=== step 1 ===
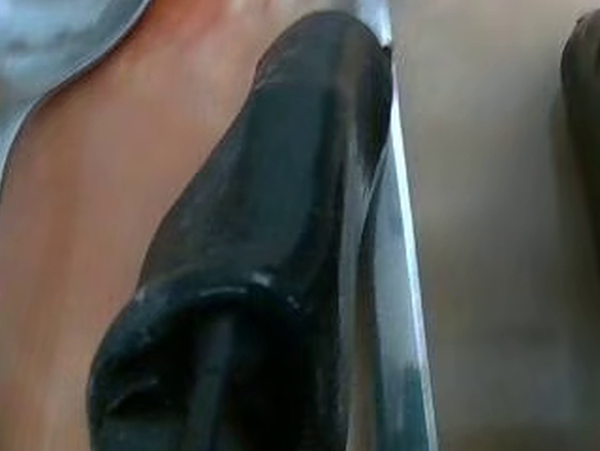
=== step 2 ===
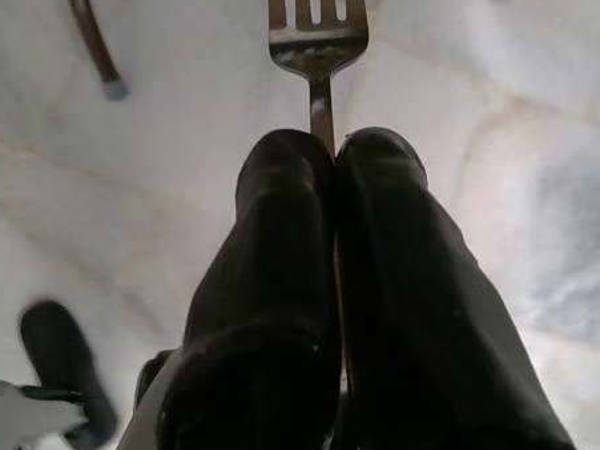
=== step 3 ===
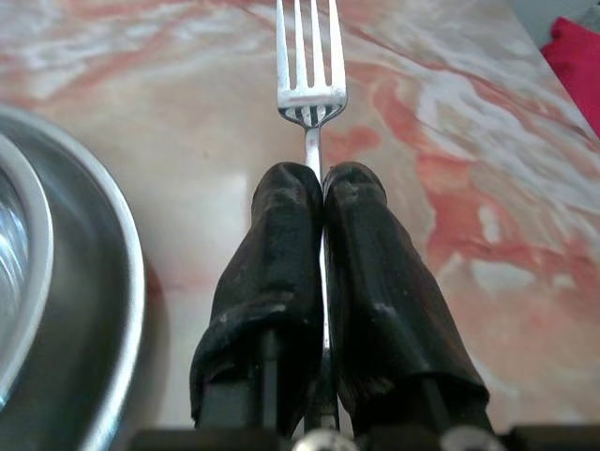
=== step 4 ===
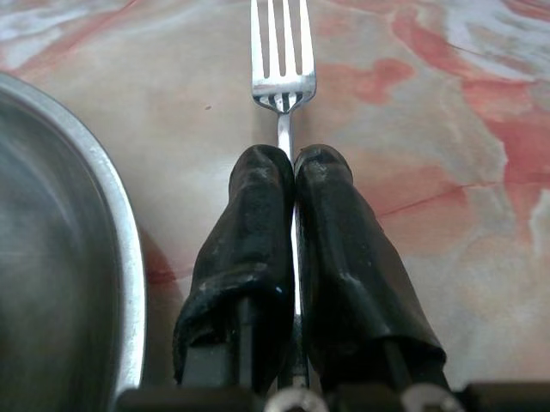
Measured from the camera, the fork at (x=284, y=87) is 0.135 meters away.
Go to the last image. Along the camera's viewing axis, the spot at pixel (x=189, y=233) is 0.105 meters out.
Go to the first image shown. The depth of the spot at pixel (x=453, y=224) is 0.094 meters.
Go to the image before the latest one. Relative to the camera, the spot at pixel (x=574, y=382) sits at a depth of 0.148 meters.
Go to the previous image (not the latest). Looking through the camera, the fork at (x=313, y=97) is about 0.126 meters away.
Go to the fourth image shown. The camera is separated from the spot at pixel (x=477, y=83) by 0.151 meters.
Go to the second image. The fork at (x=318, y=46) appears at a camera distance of 0.117 meters.
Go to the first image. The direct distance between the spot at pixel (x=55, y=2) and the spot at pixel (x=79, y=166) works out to 0.028 meters.
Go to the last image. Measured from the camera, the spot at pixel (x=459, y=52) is 0.165 meters away.
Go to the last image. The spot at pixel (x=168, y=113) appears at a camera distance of 0.136 meters.
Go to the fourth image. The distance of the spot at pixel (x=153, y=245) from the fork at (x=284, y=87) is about 0.078 meters.
